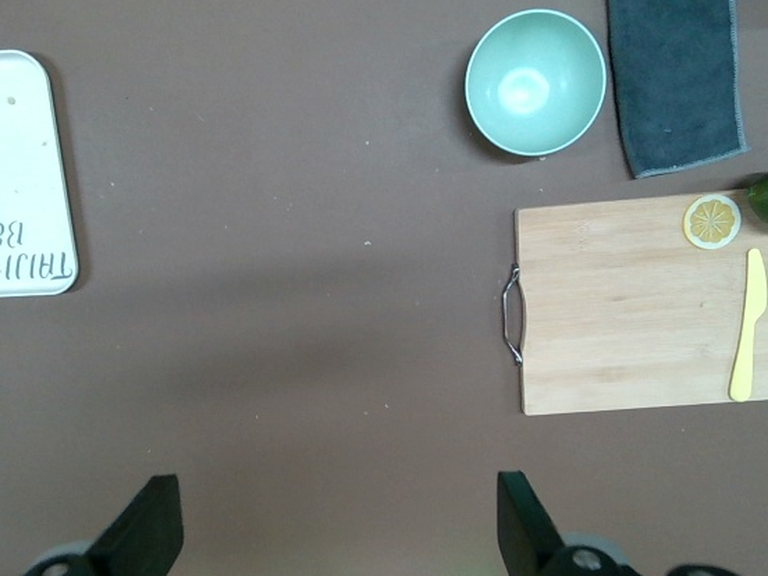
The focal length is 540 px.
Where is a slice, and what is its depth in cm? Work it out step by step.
Position in the image: (711, 224)
Endpoints: (683, 221), (740, 221)
Size in the image = 740 − 683 = 57 px
Physical size ≈ 6.0 cm
Distance = focal length × physical size ÷ size in the image = 540 × 6.0 ÷ 57 = 56.8 cm
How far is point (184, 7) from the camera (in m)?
0.557
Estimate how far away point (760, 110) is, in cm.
55.8
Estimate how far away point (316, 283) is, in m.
0.608
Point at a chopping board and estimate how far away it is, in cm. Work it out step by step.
Position in the image: (633, 308)
Endpoints: (664, 198), (673, 405)
Size in the image = √((673 − 664)² + (405 − 198)²) = 207 px
Physical size ≈ 23.6 cm
Distance = focal length × physical size ÷ size in the image = 540 × 23.6 ÷ 207 = 61.6 cm
